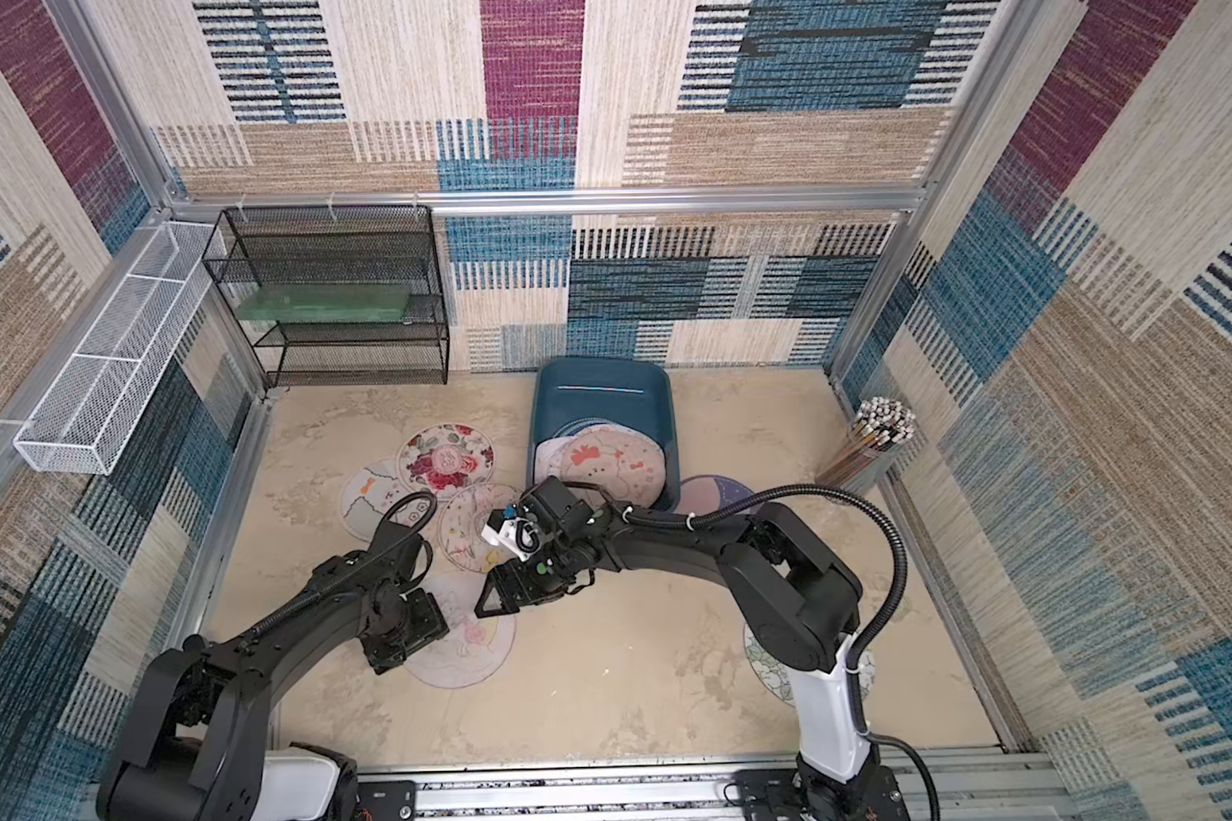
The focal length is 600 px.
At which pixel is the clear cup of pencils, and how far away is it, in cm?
(883, 425), 90.1 cm
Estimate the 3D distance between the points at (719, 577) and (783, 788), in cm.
41.3
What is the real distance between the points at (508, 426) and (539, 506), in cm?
37.4
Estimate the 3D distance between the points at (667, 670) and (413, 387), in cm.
71.0
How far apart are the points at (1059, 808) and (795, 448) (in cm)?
59.8
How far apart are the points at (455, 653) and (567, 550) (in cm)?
27.1
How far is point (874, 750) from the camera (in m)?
0.655
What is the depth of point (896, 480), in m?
1.093
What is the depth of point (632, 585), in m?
0.943
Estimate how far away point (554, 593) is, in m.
0.848
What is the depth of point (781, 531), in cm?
55.3
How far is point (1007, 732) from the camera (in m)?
0.852
